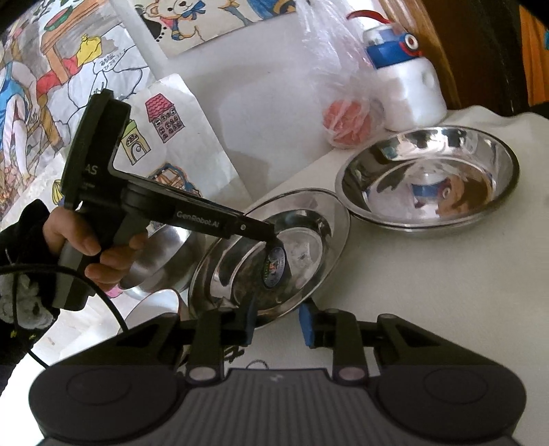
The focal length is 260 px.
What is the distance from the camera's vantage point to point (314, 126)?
38.5 centimetres

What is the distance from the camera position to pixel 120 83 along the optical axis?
0.242 metres

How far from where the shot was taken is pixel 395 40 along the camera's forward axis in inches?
9.26

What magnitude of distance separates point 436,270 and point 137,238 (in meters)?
0.230

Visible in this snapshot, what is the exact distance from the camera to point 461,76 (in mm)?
287

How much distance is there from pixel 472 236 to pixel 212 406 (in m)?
0.218

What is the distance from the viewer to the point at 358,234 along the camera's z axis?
231 mm

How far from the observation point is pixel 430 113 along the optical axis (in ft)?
0.938

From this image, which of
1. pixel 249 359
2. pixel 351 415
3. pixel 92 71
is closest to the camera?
pixel 351 415

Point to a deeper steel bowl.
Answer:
[428, 185]

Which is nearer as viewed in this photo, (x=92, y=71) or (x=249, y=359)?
(x=249, y=359)

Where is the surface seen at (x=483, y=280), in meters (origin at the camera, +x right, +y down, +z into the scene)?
(0.149, 0.031, 0.139)

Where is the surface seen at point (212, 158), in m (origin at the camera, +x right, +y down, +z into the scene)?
(-0.092, -0.112, 0.343)

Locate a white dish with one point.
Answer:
(154,305)

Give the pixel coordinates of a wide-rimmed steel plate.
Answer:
(329, 219)

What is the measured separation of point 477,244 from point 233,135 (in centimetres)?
32.9

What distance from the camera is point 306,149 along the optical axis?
1.302 feet

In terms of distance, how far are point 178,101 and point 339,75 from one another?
0.699 ft

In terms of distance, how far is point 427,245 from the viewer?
186mm

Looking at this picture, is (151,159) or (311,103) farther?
(311,103)
